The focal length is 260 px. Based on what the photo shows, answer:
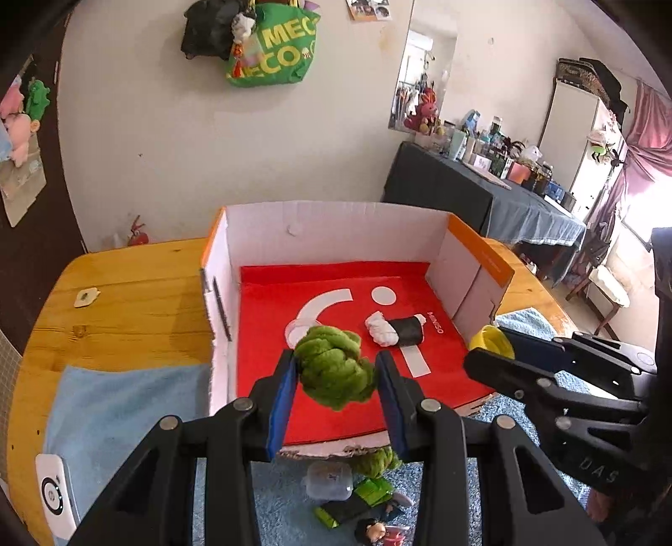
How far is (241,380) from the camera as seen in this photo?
0.720 feet

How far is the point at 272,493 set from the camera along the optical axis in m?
0.15

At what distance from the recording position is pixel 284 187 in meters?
1.20

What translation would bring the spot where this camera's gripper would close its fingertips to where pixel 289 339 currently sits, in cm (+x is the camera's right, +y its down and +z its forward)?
(-4.9, 1.5, 13.0)

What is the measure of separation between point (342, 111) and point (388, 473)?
1.30m

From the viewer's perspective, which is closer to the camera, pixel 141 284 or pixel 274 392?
pixel 274 392

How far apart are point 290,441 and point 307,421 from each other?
0.02 meters

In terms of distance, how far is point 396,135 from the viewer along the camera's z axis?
1148 millimetres

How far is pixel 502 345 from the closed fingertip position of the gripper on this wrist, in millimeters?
102

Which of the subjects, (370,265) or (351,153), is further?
(351,153)

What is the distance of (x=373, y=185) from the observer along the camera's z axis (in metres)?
1.33

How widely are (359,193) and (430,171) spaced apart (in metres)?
0.45

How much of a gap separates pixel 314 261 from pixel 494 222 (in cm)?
80.5

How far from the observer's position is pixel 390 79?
0.92m

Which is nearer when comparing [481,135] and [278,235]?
[278,235]

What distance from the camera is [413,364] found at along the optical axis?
256 millimetres

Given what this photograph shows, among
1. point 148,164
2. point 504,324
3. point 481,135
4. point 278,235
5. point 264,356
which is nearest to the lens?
point 264,356

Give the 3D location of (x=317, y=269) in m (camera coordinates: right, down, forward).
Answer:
(-0.024, -0.028, 0.321)

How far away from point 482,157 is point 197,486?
1.50m

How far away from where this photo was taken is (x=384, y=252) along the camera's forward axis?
0.33 m

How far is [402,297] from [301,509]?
27.0 cm

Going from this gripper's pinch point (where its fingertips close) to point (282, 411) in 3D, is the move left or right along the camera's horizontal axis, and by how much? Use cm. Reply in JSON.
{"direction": "left", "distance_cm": 1.9}

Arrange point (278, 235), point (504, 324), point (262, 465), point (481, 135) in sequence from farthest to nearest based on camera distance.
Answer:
point (481, 135) → point (504, 324) → point (278, 235) → point (262, 465)

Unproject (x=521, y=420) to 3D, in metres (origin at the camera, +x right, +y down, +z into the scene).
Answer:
(0.211, 0.147, 0.211)

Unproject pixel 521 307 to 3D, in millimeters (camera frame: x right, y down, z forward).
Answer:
(322, 27, 367)

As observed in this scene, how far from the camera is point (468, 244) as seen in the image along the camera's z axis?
0.906 feet

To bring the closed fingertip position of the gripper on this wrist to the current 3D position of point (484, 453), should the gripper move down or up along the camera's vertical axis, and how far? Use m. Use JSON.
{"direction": "down", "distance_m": 0.018}
